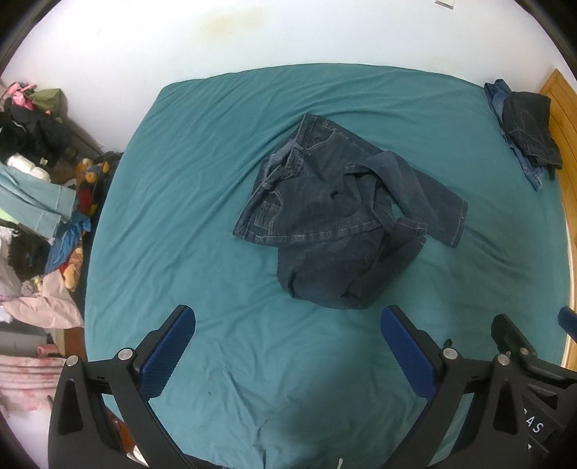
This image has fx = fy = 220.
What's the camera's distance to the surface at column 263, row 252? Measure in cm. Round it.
approximately 54 centimetres
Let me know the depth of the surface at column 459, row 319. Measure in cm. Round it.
approximately 41 centimetres
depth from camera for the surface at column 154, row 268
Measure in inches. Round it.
approximately 23 inches
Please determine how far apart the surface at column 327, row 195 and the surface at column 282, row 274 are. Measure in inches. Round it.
approximately 8 inches
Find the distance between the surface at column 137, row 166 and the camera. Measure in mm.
approximately 706 millimetres
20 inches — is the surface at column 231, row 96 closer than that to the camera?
no
